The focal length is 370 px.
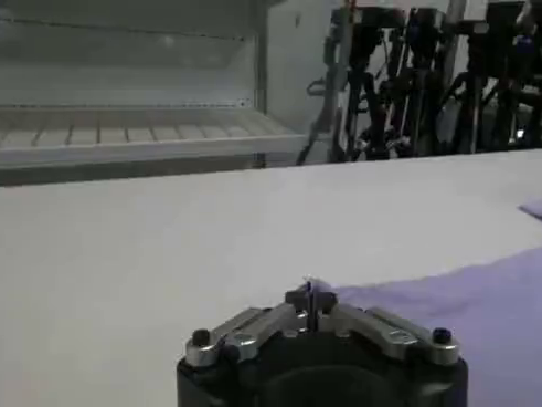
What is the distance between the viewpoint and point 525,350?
221 mm

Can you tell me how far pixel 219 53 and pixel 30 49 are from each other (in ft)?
1.608

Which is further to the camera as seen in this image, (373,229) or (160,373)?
(373,229)

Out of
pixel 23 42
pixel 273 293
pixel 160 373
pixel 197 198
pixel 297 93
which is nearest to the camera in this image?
pixel 160 373

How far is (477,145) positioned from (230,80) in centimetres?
92.9

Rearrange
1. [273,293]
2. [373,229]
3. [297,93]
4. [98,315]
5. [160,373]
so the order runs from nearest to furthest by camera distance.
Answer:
[160,373]
[98,315]
[273,293]
[373,229]
[297,93]

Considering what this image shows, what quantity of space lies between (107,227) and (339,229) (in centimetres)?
21.8

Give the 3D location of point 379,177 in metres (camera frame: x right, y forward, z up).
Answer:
(0.153, 0.508, 0.036)

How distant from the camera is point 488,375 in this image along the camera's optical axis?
0.661 feet

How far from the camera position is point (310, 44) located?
0.911 meters

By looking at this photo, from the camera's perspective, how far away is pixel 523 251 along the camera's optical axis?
1.099 ft

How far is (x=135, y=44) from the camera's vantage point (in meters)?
1.037

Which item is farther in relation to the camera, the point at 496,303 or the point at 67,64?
the point at 67,64

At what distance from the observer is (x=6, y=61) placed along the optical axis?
0.941 metres

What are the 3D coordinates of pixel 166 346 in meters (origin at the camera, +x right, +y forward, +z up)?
(-0.061, 0.214, -0.084)

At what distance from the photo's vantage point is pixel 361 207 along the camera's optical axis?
1.345 feet

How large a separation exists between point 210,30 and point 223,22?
47mm

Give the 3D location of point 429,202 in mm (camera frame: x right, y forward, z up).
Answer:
(194, 435, 1)

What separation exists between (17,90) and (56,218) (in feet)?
2.736

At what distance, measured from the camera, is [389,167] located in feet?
1.797

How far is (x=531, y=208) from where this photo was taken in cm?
42.8

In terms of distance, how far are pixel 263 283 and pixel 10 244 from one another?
20.8 cm

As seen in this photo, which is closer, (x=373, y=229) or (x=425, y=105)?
(x=373, y=229)
